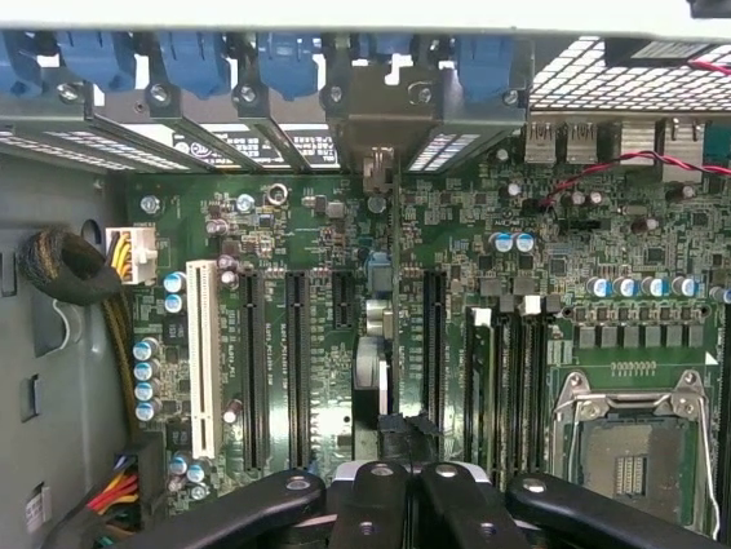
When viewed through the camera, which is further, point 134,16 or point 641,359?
point 641,359

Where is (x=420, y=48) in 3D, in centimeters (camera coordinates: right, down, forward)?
(1.2, -5.1, 11.3)

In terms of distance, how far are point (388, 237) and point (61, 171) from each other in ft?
0.426

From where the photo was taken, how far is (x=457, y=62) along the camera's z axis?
0.351 ft

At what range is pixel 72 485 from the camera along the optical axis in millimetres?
197

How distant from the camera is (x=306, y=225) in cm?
22.8

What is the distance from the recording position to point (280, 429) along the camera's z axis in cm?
23.4

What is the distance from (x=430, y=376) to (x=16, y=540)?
16.2cm

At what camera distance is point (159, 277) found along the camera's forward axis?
22.8 centimetres

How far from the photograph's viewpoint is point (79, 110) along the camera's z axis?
0.118 meters

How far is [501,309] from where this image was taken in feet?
0.711

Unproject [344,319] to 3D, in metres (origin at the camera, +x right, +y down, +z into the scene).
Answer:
(-0.009, 0.020, 0.230)

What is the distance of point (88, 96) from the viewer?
0.385 feet

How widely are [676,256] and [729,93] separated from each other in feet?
0.288

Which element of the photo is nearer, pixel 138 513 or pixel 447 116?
pixel 447 116

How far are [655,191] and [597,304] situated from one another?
58 millimetres

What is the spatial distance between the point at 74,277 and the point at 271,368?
3.62 inches

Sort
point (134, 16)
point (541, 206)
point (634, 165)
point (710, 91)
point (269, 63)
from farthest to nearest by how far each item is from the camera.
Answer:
point (541, 206) > point (634, 165) > point (710, 91) > point (269, 63) > point (134, 16)

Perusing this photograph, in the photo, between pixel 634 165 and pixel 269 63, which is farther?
pixel 634 165

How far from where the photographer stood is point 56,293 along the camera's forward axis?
16.8cm

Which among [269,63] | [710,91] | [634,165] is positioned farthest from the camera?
[634,165]

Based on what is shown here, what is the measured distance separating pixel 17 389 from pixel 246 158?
0.356 ft

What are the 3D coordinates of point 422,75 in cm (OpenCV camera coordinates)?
(1.3, -4.6, 11.6)
